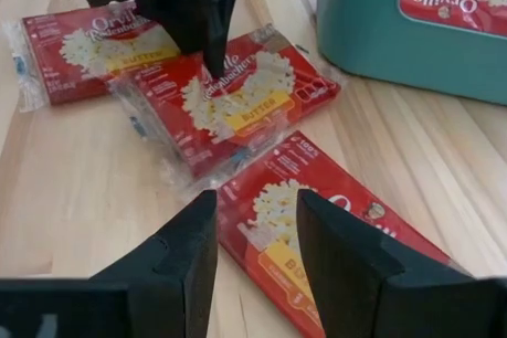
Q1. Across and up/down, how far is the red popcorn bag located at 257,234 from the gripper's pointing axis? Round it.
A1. To center the red popcorn bag located at 257,234 on the tool axis, the gripper moves 1 cm to the right and 8 cm down.

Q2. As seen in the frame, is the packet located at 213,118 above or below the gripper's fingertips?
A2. In the frame, the packet located at 213,118 is above the gripper's fingertips.

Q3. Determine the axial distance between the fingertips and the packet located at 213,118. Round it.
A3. To be level with the packet located at 213,118, the gripper must still advance 17 cm.

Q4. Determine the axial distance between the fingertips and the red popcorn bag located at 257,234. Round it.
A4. To be level with the red popcorn bag located at 257,234, the gripper must still advance 9 cm.

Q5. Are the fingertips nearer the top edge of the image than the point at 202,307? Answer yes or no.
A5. Yes.

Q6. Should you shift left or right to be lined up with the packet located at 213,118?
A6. In the photo, the packet located at 213,118 is found to the left of the gripper.

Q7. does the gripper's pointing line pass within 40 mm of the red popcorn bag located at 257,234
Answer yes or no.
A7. no

